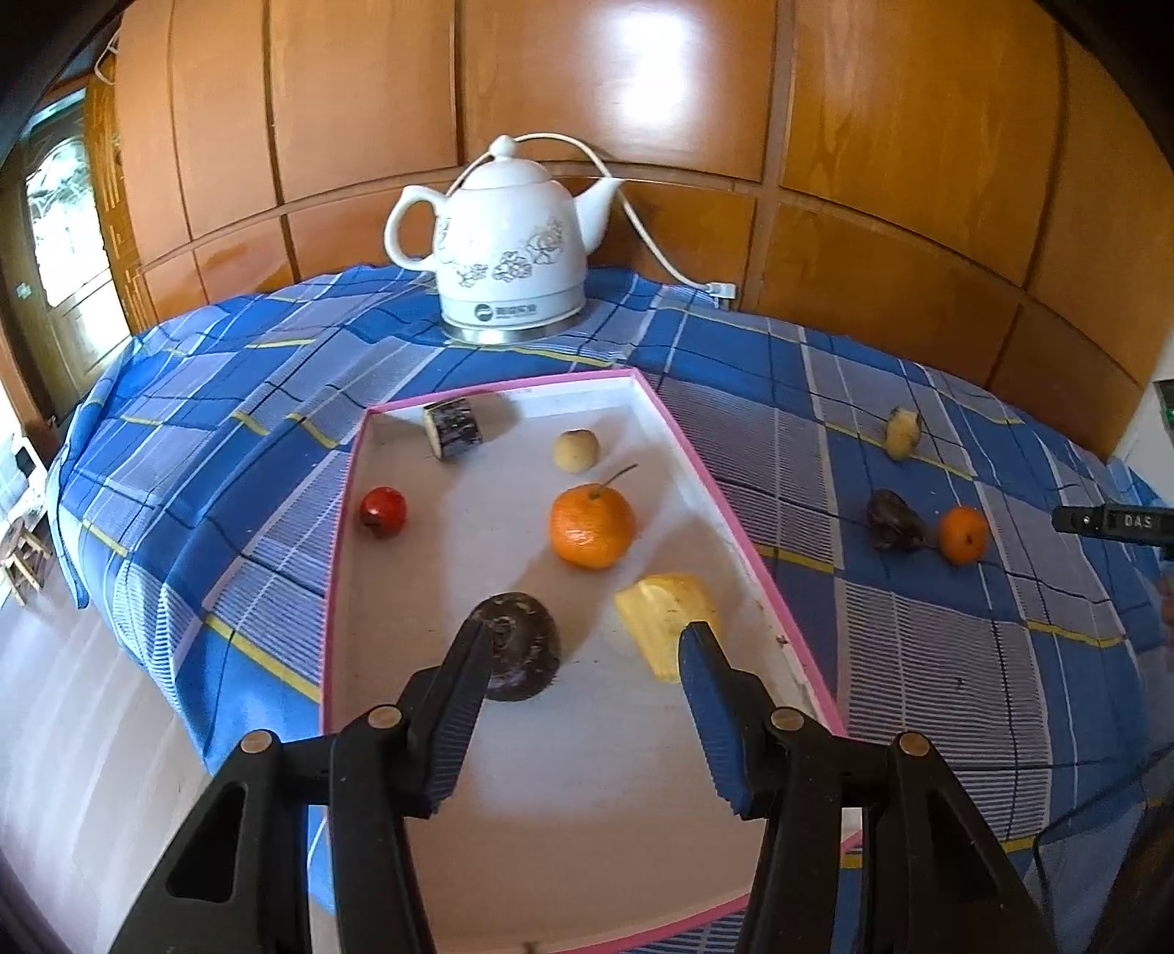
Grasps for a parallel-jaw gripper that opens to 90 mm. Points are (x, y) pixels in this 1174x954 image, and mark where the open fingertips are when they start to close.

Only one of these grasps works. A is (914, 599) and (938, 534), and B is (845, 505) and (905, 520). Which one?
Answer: B

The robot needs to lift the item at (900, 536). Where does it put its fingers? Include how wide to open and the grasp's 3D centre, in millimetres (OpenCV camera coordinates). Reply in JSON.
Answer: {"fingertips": [[840, 498], [936, 566]], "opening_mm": 81, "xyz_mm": [194, 13, 238]}

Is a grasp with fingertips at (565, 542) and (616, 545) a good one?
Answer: No

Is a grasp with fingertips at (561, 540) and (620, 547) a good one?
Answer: No

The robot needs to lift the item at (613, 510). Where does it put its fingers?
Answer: [[531, 539], [651, 549]]

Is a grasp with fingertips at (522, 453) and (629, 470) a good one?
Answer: Yes

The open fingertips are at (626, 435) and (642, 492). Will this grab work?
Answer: No

